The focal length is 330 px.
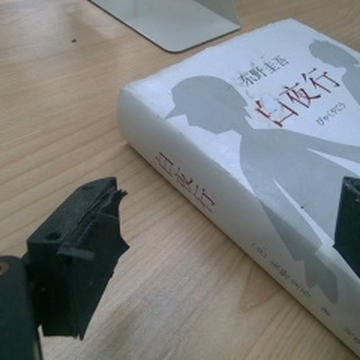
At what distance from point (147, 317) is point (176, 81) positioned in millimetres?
111

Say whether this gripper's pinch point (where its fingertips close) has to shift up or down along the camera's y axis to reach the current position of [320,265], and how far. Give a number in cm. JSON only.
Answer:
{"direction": "down", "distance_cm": 2.4}

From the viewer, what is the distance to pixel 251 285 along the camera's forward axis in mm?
146

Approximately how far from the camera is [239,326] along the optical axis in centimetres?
13.4

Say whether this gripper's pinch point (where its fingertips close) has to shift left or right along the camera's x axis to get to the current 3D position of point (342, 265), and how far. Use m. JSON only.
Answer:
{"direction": "right", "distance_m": 0.041}

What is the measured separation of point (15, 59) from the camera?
231mm

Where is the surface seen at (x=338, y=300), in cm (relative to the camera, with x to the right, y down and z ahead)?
(6.0, 4.6, 12.0)

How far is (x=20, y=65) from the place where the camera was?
22.7cm

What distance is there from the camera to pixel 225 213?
0.14m

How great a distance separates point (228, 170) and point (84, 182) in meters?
0.08

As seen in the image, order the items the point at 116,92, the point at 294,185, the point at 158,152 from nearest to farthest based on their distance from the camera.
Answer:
the point at 294,185 < the point at 158,152 < the point at 116,92

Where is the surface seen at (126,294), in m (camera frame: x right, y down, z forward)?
(-0.022, 0.048, 0.138)

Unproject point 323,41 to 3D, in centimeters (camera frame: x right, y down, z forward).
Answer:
(9.4, -9.1, 20.9)

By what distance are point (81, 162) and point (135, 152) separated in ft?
0.10

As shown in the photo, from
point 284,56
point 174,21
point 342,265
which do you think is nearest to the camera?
point 342,265

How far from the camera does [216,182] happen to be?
140 mm

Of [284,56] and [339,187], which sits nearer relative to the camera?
[339,187]

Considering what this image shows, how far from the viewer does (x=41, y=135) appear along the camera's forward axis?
0.619ft

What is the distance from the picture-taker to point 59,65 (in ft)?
0.76

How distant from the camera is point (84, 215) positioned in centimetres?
7.8

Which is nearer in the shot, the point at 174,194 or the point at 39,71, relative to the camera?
the point at 174,194

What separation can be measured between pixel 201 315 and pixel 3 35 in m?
0.24

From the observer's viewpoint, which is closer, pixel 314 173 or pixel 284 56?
pixel 314 173

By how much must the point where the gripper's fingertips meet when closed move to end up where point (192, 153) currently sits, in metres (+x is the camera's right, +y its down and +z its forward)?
(-0.009, -0.019, 0.030)

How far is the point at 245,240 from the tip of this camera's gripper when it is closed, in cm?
3.8

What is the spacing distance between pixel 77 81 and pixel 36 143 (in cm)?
6.0

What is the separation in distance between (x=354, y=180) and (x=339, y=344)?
0.08m
